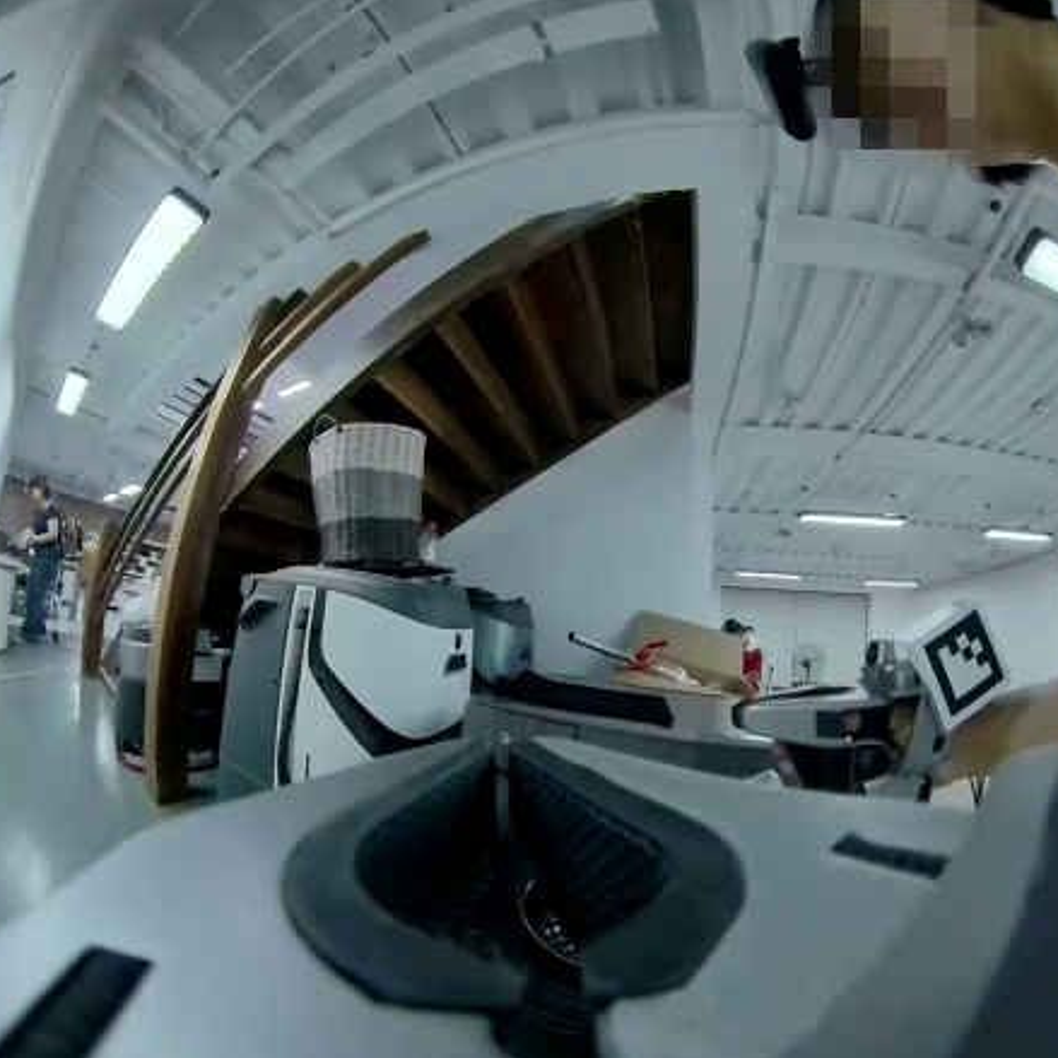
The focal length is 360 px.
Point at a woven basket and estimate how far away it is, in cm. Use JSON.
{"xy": [367, 471], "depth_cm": 102.3}
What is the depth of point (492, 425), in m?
1.739
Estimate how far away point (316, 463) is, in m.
1.060
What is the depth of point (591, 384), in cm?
177.1
